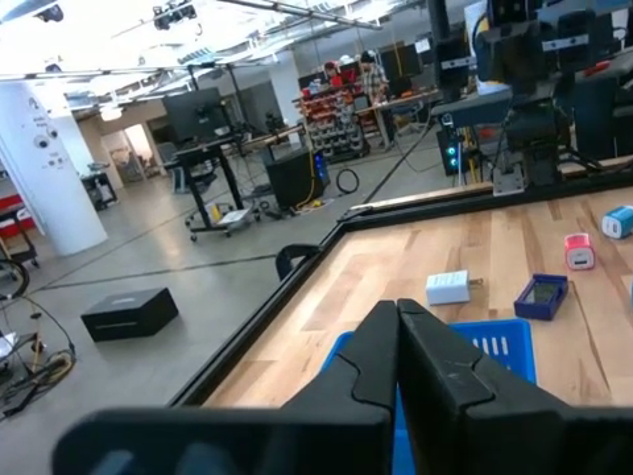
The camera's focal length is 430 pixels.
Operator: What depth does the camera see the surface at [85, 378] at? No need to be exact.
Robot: ~2.5 m.
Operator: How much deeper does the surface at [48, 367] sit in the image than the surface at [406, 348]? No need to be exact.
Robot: ~2.6 m.
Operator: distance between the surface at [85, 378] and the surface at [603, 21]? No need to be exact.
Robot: ~2.9 m.
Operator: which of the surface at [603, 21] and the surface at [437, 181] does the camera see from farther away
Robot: The surface at [437, 181].
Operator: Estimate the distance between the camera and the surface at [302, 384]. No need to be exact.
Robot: ~0.4 m.
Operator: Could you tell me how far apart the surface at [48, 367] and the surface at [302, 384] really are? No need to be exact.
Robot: ~2.9 m.
